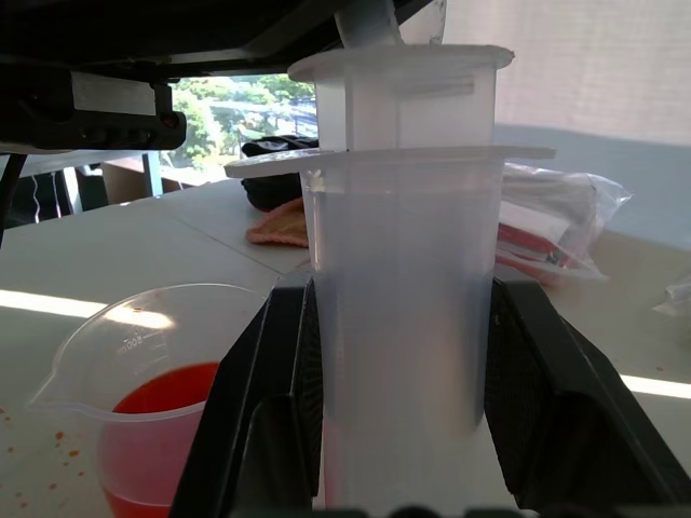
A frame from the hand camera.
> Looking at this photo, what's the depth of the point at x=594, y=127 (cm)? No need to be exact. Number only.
67
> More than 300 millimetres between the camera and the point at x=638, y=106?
Yes.
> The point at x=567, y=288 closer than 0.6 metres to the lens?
Yes.
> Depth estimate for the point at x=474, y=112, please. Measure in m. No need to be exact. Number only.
0.07
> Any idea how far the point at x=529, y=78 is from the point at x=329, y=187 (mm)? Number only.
737
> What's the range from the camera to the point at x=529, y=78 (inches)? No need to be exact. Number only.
27
